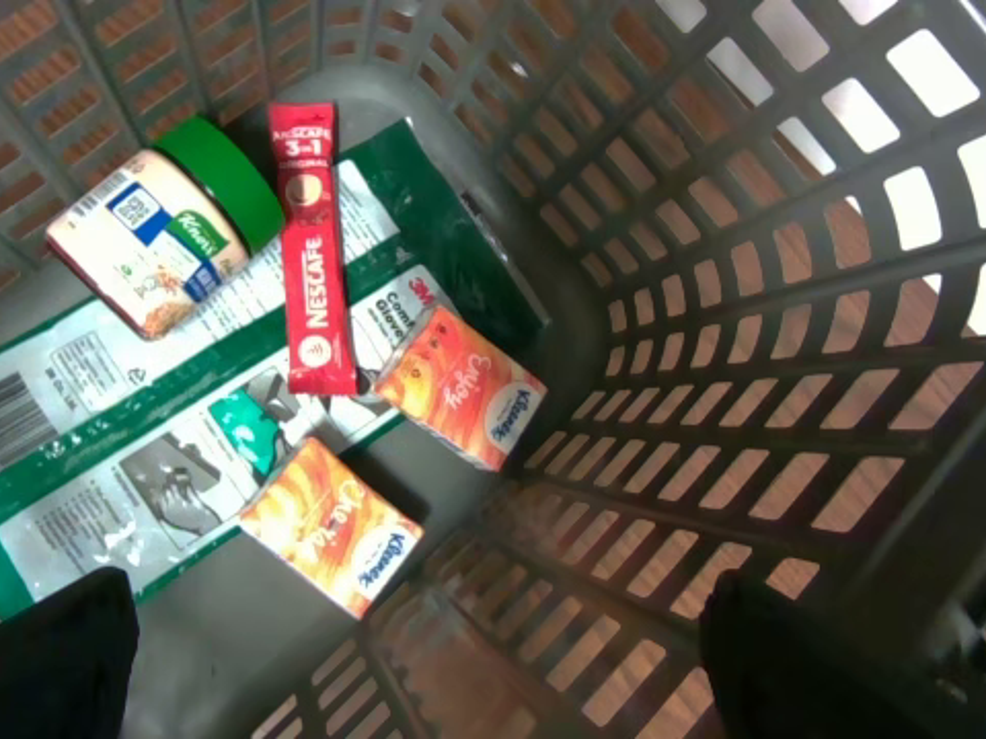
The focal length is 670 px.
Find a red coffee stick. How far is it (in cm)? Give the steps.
Pixel: (323, 368)
Edges: (302, 105), (324, 396)
Apparent span = √((324 − 302)² + (396 − 105)²) = 292 px
Real span ≈ 15.6 cm
Depth = focal length × real span / apparent span = 670 × 15.6 / 292 = 35.8 cm
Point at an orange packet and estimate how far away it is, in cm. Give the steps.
Pixel: (319, 520)
Edges: (272, 478), (393, 574)
Apparent span = √((393 − 272)² + (574 − 478)²) = 154 px
Real span ≈ 7.2 cm
Depth = focal length × real span / apparent span = 670 × 7.2 / 154 = 31.3 cm
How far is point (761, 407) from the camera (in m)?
0.23
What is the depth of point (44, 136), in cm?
24.9
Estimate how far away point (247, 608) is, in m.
0.32
